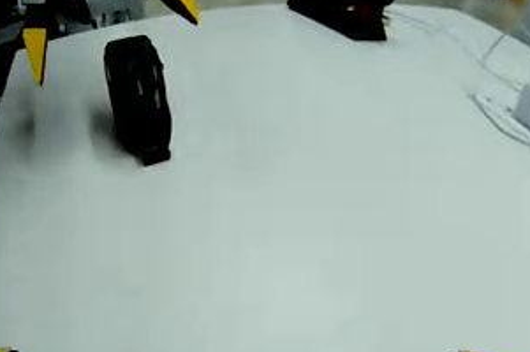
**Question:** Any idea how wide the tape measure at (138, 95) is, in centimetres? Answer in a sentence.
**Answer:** The real width of the tape measure at (138, 95) is roughly 5.0 cm.

